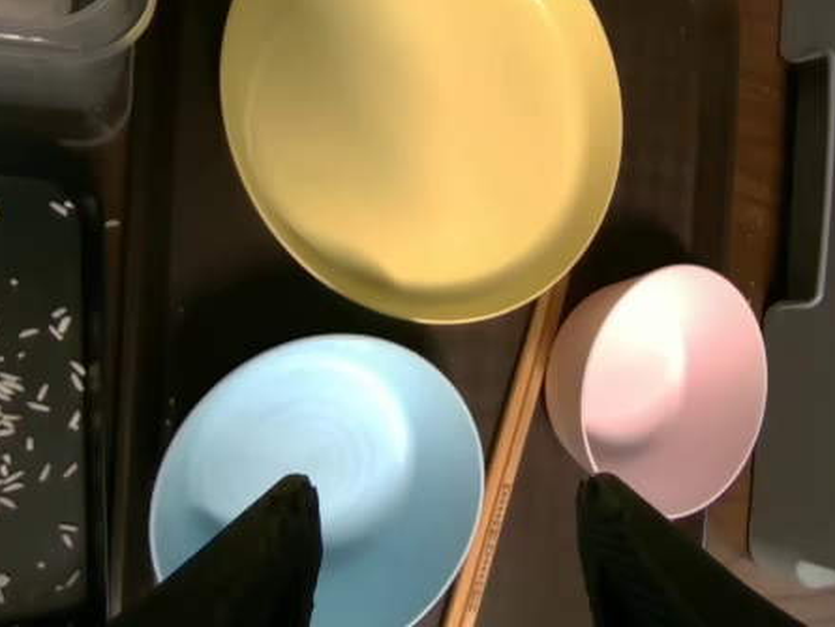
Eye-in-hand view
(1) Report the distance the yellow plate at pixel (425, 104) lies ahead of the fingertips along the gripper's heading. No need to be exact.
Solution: Roughly 21 cm.
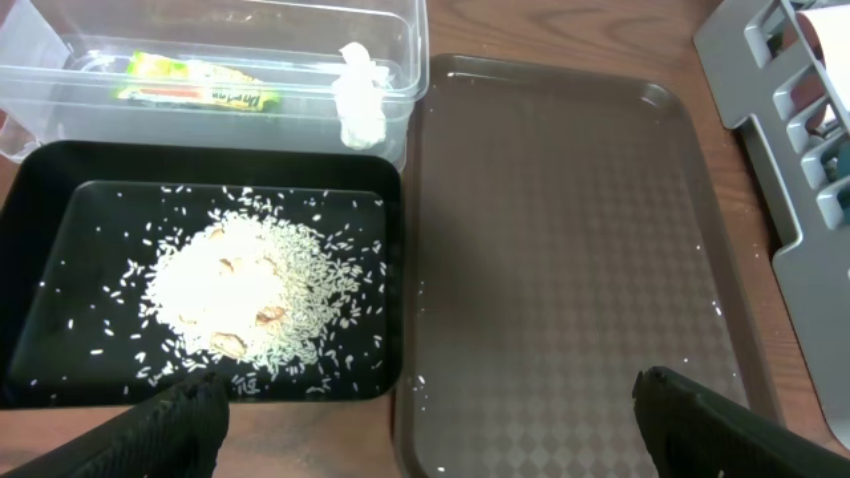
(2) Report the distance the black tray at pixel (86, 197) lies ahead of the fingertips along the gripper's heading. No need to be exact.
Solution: Roughly 25 cm.
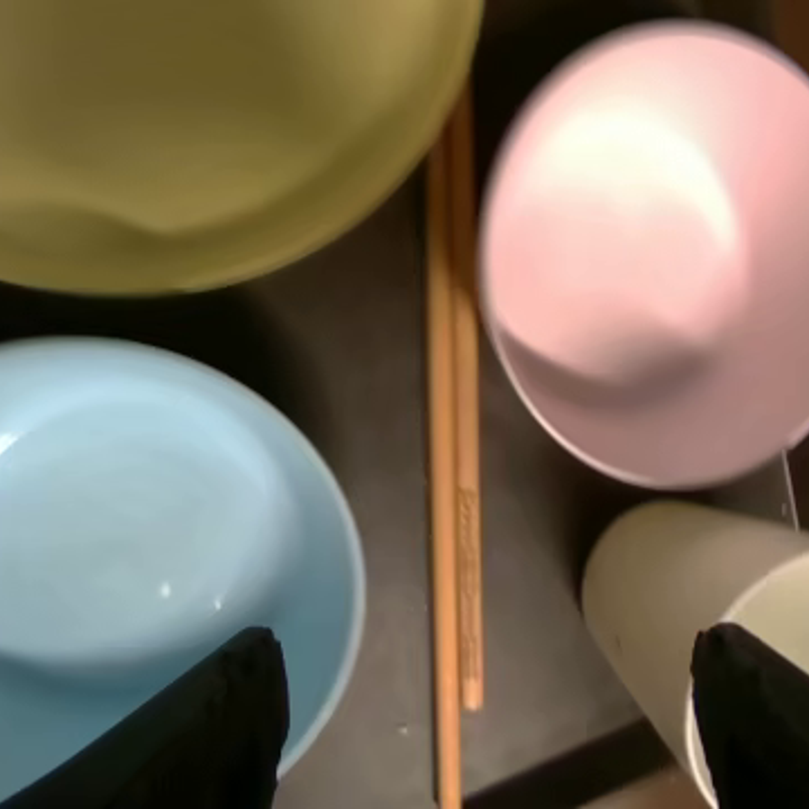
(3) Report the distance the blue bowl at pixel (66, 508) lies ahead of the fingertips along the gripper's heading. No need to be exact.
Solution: Roughly 9 cm.
